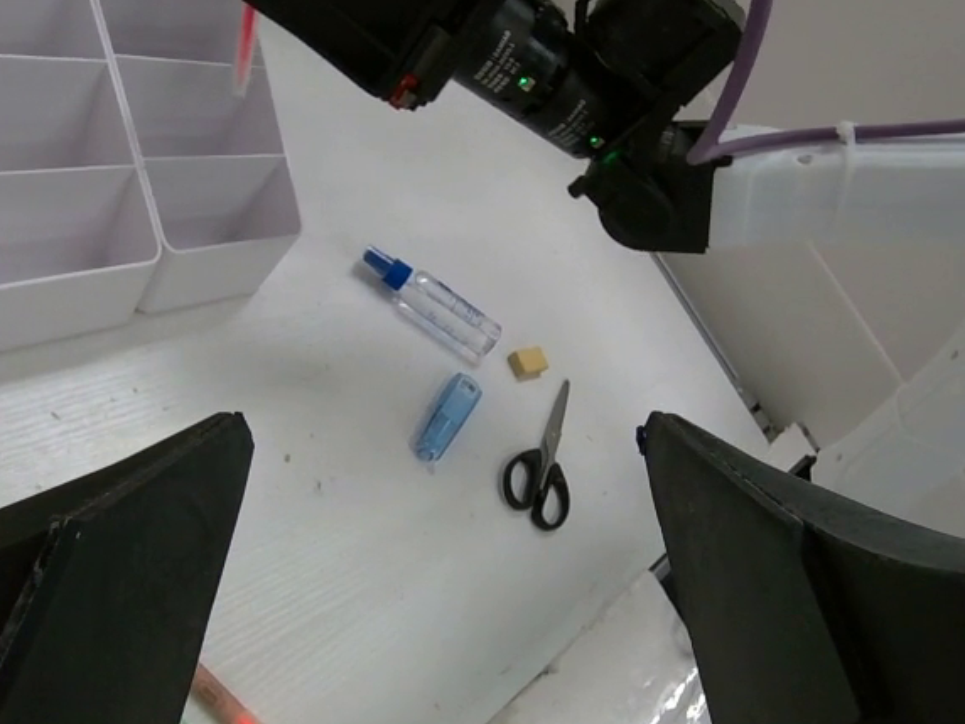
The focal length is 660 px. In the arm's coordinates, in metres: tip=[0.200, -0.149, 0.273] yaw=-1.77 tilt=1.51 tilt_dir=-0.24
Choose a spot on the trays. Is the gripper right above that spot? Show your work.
Trays: pixel (29, 286)
Spot straight below the gripper: (163, 636)
Gap right in the image ≈ -0.111 m
Gap up in the image ≈ 0.133 m
Image right, in the arm's axes = (cos(yaw), sin(yaw)) = (cos(-1.77), sin(-1.77)) = (-0.198, -0.980)
Image up, in the arm's axes = (-sin(yaw), cos(yaw)) = (0.980, -0.198)
Move = gap right × image right + gap up × image up = -0.111 × (-0.198, -0.980) + 0.133 × (0.980, -0.198) = (0.152, 0.082) m
Target = tip + move = (0.200, -0.149) + (0.152, 0.082) = (0.352, -0.067) m
Length of the move = √(0.152² + 0.082²) = 0.173 m
Lined up (within 0.02 m)? 0.173 ≥ 0.02, so no
